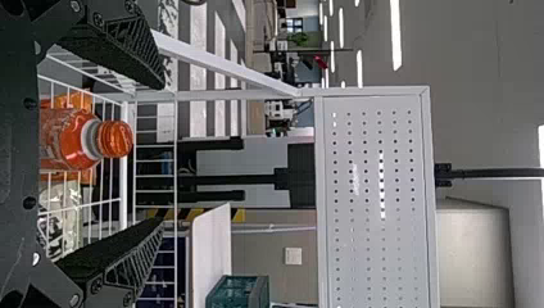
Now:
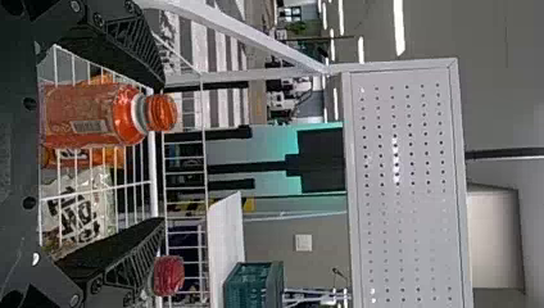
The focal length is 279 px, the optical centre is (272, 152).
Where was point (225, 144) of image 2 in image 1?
[217, 155]
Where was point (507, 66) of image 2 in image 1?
[499, 85]
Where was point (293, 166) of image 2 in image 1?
[281, 179]
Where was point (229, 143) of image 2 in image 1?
[221, 154]
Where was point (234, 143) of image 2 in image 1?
[225, 154]
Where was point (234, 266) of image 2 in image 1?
[219, 279]
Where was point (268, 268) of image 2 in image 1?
[253, 283]
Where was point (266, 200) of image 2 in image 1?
[257, 212]
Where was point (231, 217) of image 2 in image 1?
[219, 228]
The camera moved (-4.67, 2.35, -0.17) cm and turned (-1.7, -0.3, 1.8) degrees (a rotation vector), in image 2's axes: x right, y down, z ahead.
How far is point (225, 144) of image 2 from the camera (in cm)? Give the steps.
In image 1: (217, 155)
Lens distortion: small
Corrected for the turn = (217, 155) rotated by (1.7, 0.3, -1.8) degrees = (219, 148)
Disparity in x = 219 - 225 = -6 px, too small to triangulate
Depth: about 226.4 cm
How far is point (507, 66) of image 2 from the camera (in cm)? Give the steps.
In image 1: (499, 85)
Lens distortion: small
Corrected for the turn = (499, 85) rotated by (1.7, 0.3, -1.8) degrees = (501, 69)
Disparity in x = 501 - 507 = -6 px, too small to triangulate
Depth: about 202.2 cm
